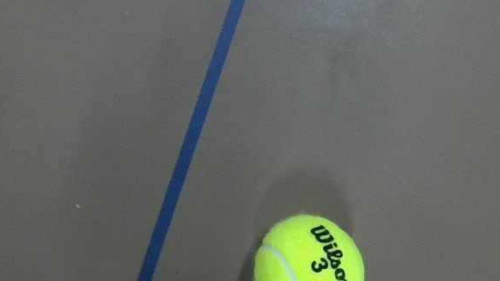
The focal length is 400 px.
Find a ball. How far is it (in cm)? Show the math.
Pixel: (308, 263)
Edges: (254, 273), (363, 273)
Apparent size = 363 - 254 = 109 px
Physical size ≈ 6.5 cm
Distance from the camera = focal length × physical size / apparent size = 400 × 6.5 / 109 = 23.9 cm
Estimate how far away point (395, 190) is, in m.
0.289
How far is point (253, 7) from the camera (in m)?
0.294
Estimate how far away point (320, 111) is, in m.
0.291
